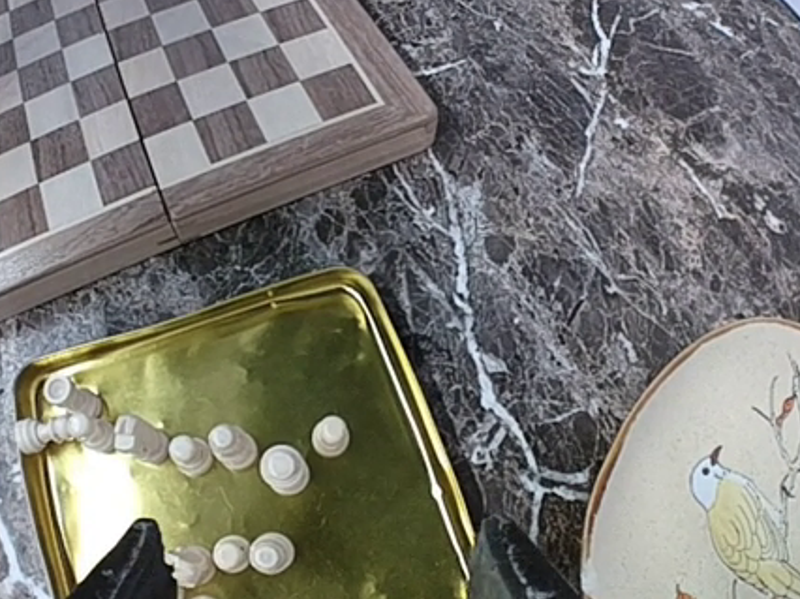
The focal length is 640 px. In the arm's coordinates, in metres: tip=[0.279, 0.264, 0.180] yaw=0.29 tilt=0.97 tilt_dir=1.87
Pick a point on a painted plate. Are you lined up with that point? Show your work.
Painted plate: at (759, 519)
Where the gripper would land, going straight down: (332, 557)
Gap right in the picture ≈ 0.194 m
Gap up in the picture ≈ -0.007 m (measured in the arm's xy plane; from this camera angle, the point appears above the landing spot)
Picture right, in the arm's axes = (cos(yaw), sin(yaw)) = (cos(0.29), sin(0.29)) = (0.958, 0.286)
Picture up, in the arm's axes = (-sin(yaw), cos(yaw)) = (-0.286, 0.958)
Move = gap right * picture right + gap up * picture up = 0.194 * (0.958, 0.286) + (-0.007) * (-0.286, 0.958) = (0.188, 0.049) m
Goal = tip + move = (0.279, 0.264) + (0.188, 0.049) = (0.467, 0.313) m
Length of the move = sqrt(0.188^2 + 0.049^2) = 0.194 m
Lined up (within 0.02 m)? 0.194 >= 0.02, so no
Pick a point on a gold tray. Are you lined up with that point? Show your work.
Gold tray: at (292, 353)
Where the gripper would land, going straight down: (332, 557)
Gap right in the picture ≈ -0.018 m
Gap up in the picture ≈ 0.090 m
Picture right, in the arm's axes = (cos(yaw), sin(yaw)) = (cos(0.29), sin(0.29)) = (0.958, 0.286)
Picture up, in the arm's axes = (-sin(yaw), cos(yaw)) = (-0.286, 0.958)
Move = gap right * picture right + gap up * picture up = -0.018 * (0.958, 0.286) + 0.090 * (-0.286, 0.958) = (-0.043, 0.081) m
Goal = tip + move = (0.279, 0.264) + (-0.043, 0.081) = (0.236, 0.345) m
Length of the move = sqrt((-0.043)^2 + 0.081^2) = 0.092 m
Lined up (within 0.02 m)? 0.092 >= 0.02, so no
